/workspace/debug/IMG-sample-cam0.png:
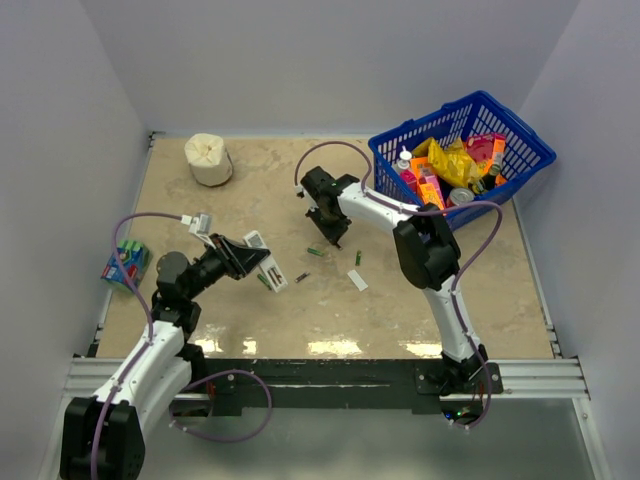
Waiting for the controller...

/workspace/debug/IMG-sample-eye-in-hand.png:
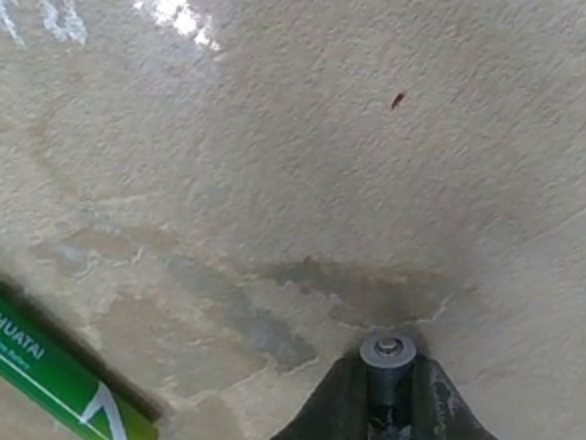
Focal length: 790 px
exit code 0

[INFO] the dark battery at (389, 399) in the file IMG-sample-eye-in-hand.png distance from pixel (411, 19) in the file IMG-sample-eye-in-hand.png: 6.5 cm
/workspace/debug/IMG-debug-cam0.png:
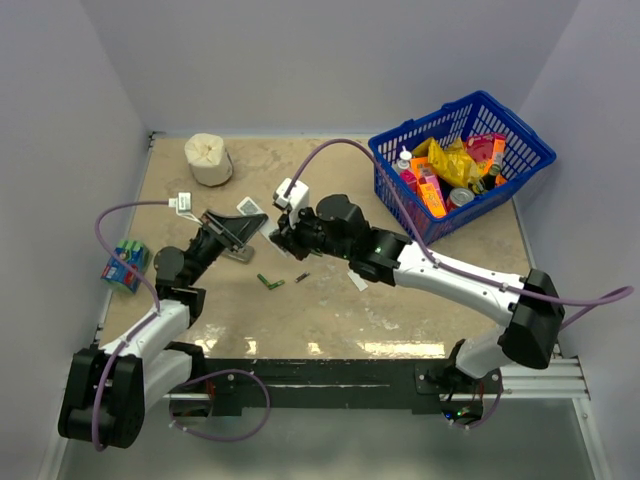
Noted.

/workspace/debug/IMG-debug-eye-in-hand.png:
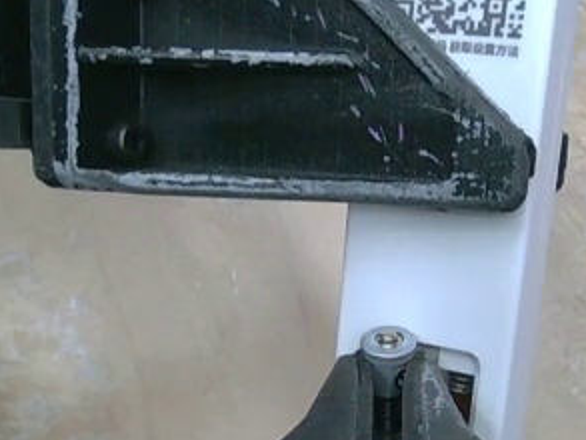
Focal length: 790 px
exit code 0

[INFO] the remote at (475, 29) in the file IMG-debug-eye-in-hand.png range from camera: 13.3 cm
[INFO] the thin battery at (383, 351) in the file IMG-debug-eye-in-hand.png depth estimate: 13.6 cm
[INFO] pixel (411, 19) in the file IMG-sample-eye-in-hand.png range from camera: 11.3 cm
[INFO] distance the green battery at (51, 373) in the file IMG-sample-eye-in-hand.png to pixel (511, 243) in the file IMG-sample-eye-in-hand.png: 8.3 cm
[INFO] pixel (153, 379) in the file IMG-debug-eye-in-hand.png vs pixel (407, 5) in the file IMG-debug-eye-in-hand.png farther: pixel (153, 379) in the file IMG-debug-eye-in-hand.png
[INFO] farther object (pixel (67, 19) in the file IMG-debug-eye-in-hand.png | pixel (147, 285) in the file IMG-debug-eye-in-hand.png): pixel (147, 285) in the file IMG-debug-eye-in-hand.png
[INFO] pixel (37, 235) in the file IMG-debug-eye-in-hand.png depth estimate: 46.2 cm
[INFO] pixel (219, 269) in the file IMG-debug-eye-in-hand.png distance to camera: 43.2 cm
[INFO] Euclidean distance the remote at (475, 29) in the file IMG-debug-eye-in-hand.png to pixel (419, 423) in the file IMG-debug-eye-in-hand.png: 6.8 cm
